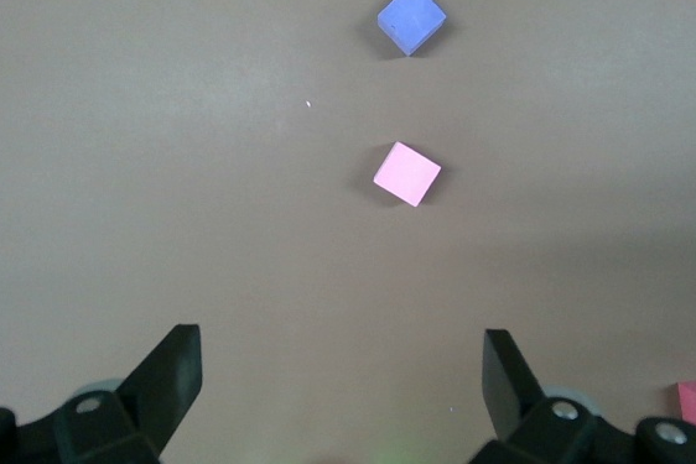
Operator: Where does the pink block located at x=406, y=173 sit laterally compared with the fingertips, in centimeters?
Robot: right: 5.2 centimeters
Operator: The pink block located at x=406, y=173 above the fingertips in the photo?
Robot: yes
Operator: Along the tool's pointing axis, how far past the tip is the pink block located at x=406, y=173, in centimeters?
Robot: about 43.9 centimeters
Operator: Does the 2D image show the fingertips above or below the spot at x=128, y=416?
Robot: above
